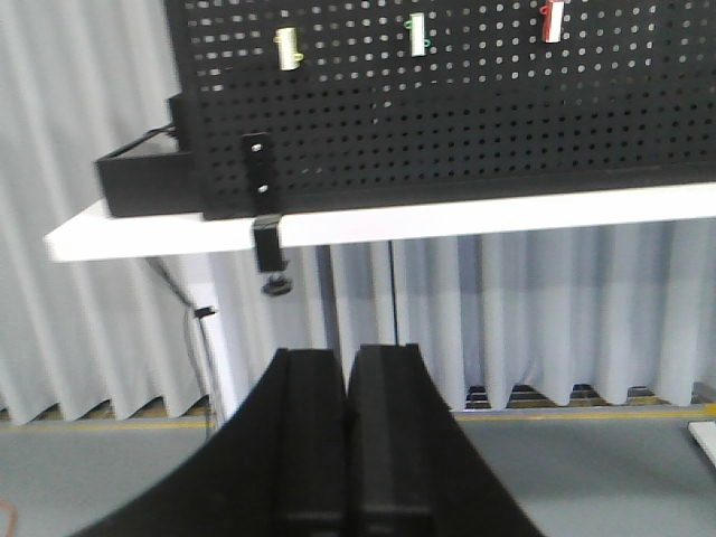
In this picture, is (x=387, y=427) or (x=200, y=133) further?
(x=200, y=133)

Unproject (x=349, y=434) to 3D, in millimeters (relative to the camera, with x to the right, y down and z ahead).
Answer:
(1, 32, 93)

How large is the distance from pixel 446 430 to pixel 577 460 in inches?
57.78

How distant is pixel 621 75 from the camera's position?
1.812 ft

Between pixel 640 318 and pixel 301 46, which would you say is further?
pixel 640 318

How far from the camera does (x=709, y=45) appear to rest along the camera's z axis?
0.540 m

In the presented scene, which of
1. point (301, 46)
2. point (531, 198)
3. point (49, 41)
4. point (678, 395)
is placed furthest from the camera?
point (678, 395)

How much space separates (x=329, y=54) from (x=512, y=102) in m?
0.193

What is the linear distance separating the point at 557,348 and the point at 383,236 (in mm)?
1038

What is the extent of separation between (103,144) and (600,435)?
145.0 cm

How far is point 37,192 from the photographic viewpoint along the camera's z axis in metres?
1.447

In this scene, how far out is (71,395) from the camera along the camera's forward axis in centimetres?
162.3

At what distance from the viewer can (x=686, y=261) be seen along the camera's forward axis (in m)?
1.341

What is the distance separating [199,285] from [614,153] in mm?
644

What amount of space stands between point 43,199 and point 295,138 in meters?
1.136

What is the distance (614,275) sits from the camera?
1373 millimetres

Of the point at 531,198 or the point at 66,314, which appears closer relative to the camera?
the point at 531,198

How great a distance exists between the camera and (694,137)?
57.0cm

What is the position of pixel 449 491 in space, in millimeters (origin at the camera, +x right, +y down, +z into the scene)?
(14, 33, 74)

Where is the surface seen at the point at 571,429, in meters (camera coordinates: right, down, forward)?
(0.591, 0.482, 1.459)

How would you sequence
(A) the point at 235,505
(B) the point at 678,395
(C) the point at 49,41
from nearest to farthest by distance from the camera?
(A) the point at 235,505 < (C) the point at 49,41 < (B) the point at 678,395

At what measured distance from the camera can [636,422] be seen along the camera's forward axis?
145.8 centimetres

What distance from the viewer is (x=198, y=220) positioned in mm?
641
